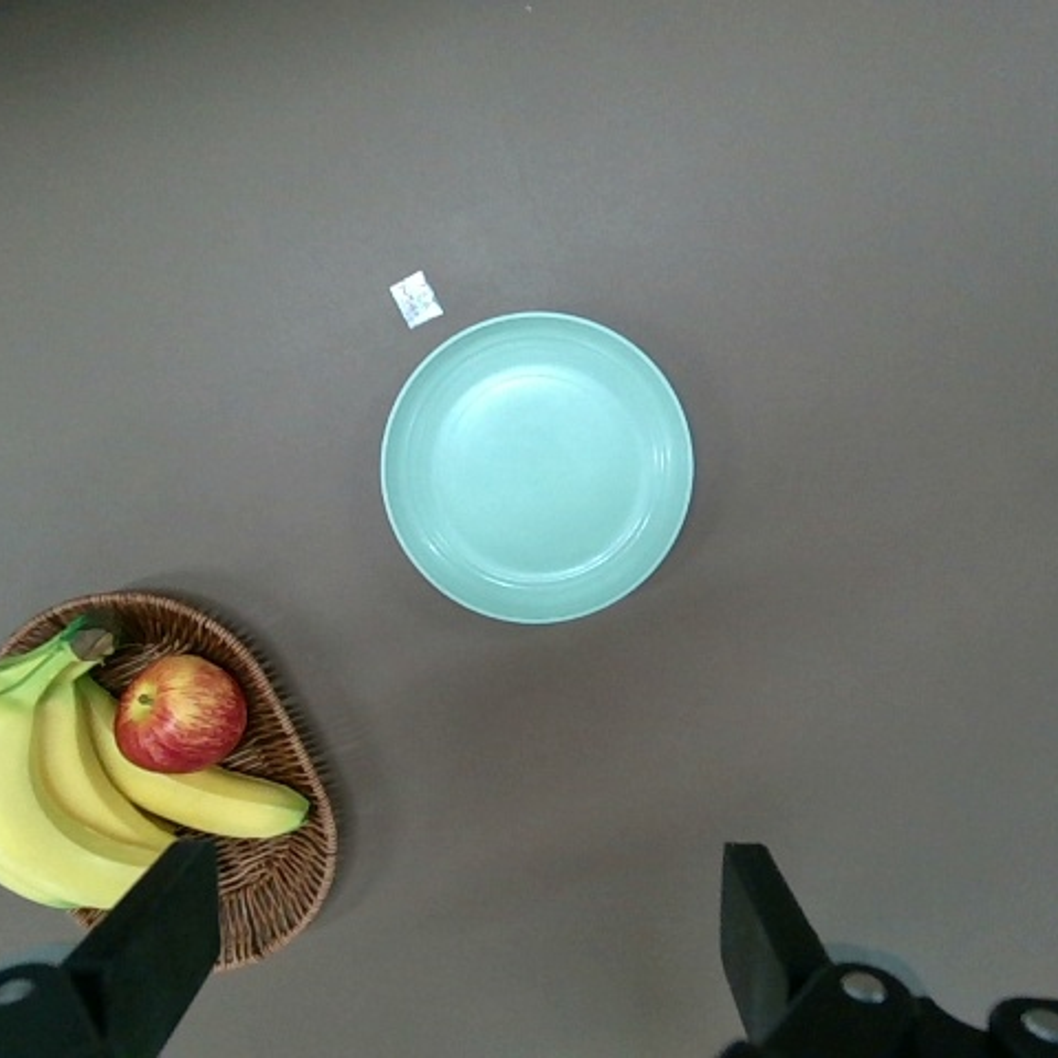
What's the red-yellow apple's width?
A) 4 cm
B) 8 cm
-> B
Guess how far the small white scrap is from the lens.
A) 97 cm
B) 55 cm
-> B
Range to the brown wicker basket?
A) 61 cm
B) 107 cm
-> A
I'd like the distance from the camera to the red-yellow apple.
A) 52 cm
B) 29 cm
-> A
